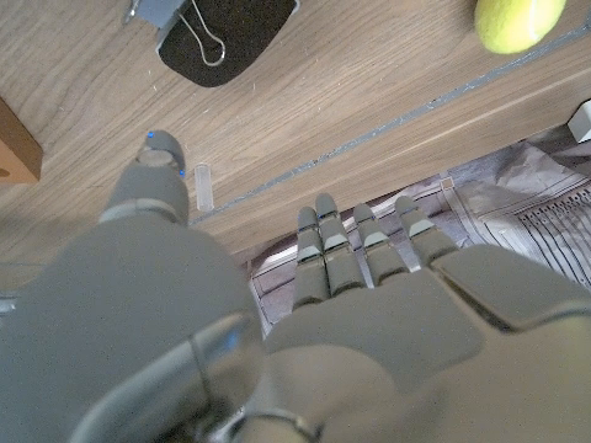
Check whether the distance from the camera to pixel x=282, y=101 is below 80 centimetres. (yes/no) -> yes
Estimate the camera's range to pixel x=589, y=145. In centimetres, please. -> 46.1 centimetres
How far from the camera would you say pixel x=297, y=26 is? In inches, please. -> 9.9 inches
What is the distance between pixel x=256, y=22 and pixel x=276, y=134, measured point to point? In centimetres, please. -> 17.0 centimetres
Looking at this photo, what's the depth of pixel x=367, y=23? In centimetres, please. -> 25.7 centimetres
